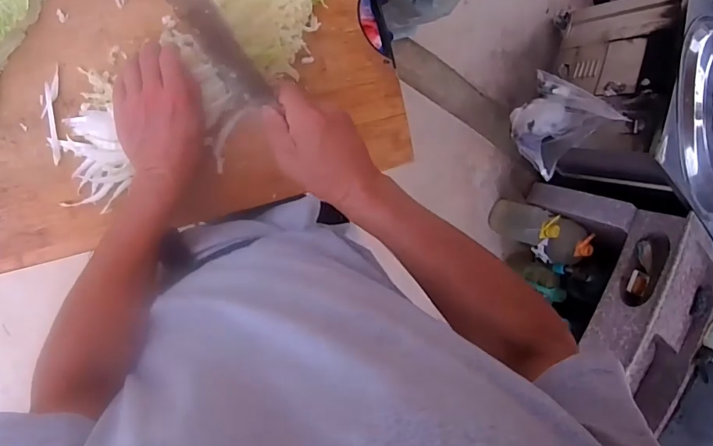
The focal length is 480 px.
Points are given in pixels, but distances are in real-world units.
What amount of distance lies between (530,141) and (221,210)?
1.187 metres

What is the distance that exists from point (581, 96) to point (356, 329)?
58.23 inches

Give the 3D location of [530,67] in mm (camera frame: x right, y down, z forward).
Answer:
(762, -628, 1877)

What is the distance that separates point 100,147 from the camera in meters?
0.443

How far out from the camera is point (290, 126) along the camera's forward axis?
410mm

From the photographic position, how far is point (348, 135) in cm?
42.1

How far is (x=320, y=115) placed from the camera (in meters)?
0.401

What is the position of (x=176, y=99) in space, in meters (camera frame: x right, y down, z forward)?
(-0.171, -0.118, 0.428)

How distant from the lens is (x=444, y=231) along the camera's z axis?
415 millimetres

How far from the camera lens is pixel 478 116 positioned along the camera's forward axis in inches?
70.08

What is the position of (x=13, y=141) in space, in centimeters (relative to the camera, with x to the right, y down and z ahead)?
(-37.0, -8.4, 42.2)

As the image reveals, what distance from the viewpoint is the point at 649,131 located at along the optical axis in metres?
1.199

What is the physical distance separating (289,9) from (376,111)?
0.530 ft

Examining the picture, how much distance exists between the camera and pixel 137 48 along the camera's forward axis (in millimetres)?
455

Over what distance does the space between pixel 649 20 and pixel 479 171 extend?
34.95 inches

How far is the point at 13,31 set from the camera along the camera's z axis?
1.262ft
